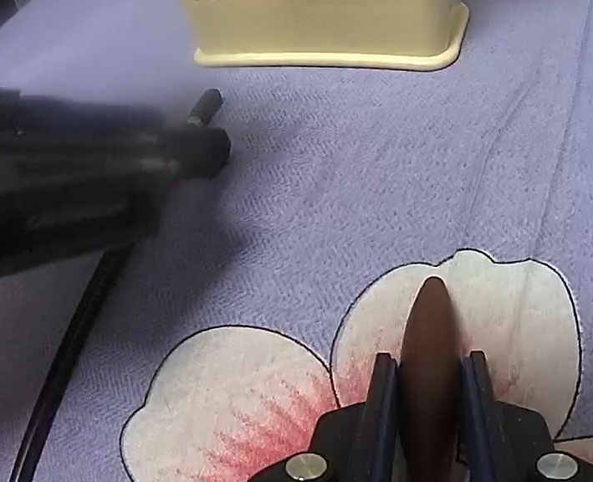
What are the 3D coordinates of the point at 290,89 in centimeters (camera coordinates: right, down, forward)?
(-0.4, -6.4, 21.5)

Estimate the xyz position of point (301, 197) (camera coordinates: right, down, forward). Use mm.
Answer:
(2, -15, 175)

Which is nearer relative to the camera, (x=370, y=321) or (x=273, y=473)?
(x=273, y=473)

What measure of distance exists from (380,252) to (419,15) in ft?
0.332

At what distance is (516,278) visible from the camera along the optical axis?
0.135m

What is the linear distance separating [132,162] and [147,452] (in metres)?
0.078

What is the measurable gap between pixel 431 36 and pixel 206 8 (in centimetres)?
10.5

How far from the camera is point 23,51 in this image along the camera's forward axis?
34.4 centimetres

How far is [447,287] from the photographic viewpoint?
0.140 metres

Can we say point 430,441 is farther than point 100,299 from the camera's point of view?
No

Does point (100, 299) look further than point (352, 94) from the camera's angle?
No

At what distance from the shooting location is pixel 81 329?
0.537ft

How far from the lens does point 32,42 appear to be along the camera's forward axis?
351 millimetres

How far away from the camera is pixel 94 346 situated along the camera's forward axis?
0.160 m

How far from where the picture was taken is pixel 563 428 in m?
0.107

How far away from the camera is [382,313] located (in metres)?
0.141

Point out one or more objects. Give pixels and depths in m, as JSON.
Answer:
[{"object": "dark wooden handle", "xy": [430, 369], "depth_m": 0.113}]

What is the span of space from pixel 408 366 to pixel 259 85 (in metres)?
0.151
